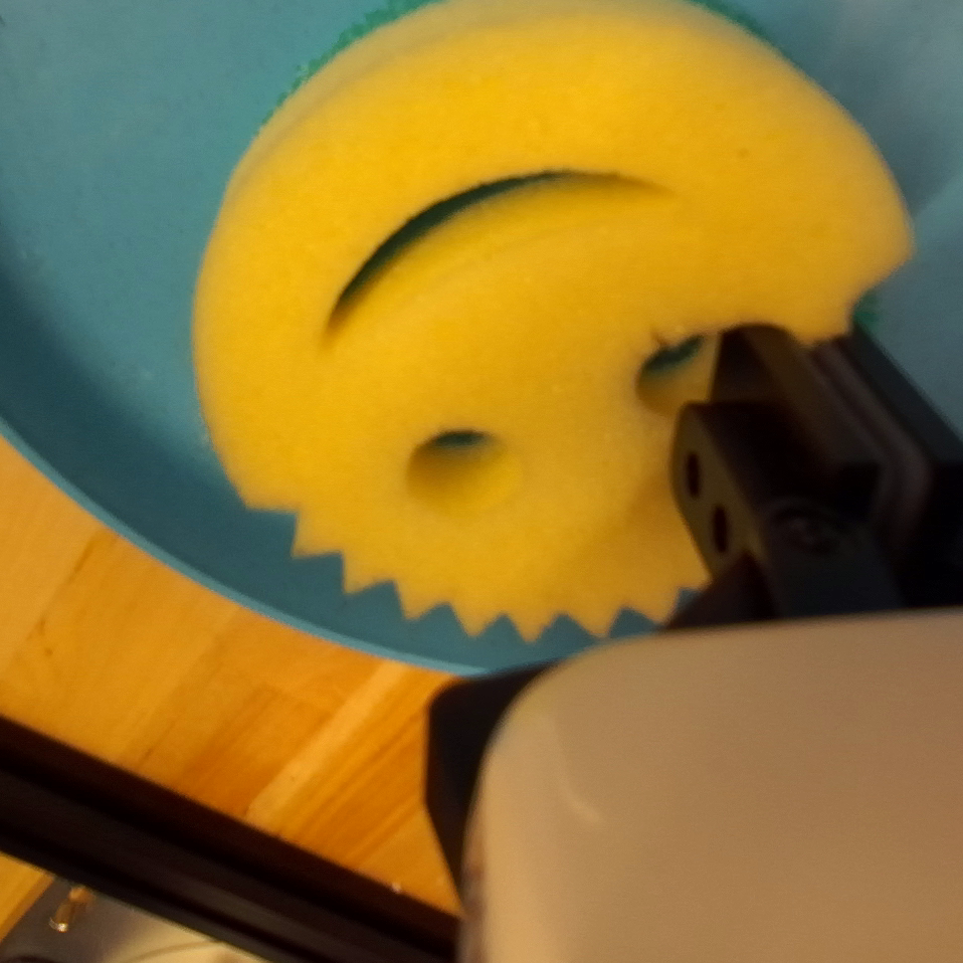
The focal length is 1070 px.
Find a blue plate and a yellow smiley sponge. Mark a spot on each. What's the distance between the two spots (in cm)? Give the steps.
Blue plate: at (36, 104), depth: about 17.2 cm
Yellow smiley sponge: at (516, 302), depth: about 14.2 cm
Difference in the image plane: about 8.1 cm
Depth difference = 17.2 - 14.2 = 3.0 cm
Total distance = sqrt(difference in the image plane^2 + depth difference^2) = sqrt(8.1^2 + 3.0^2) = 8.6 cm
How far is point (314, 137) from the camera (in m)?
0.131
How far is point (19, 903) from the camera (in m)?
0.297
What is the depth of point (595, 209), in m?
0.136
